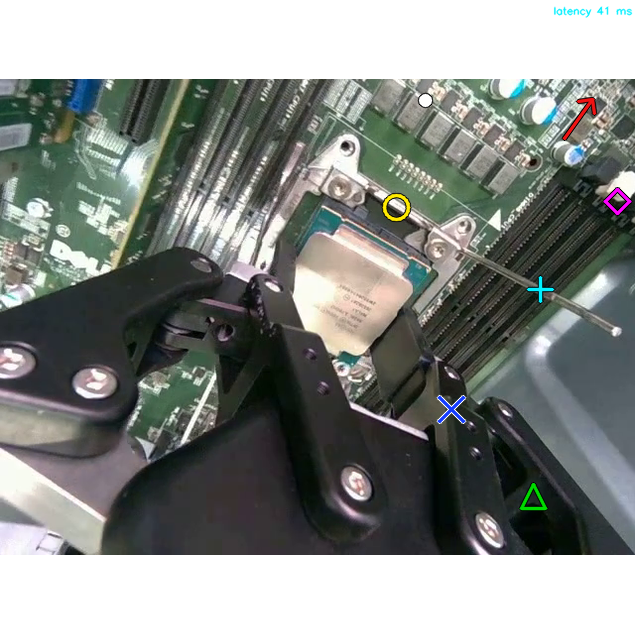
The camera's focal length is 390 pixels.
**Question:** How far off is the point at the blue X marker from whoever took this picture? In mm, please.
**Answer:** About 97 millimeters

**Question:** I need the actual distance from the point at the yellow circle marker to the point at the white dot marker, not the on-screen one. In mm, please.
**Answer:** About 37 millimeters

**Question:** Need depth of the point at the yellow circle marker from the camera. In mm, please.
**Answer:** About 148 millimeters

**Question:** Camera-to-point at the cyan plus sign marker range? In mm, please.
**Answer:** About 117 millimeters

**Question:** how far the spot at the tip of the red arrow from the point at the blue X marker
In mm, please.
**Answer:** About 124 millimeters

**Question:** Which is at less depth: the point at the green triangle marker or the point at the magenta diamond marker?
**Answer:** The point at the green triangle marker

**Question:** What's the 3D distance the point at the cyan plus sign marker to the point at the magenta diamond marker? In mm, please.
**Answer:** About 58 millimeters

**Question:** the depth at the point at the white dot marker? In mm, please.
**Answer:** About 133 millimeters

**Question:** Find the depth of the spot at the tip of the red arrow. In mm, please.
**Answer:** About 136 millimeters

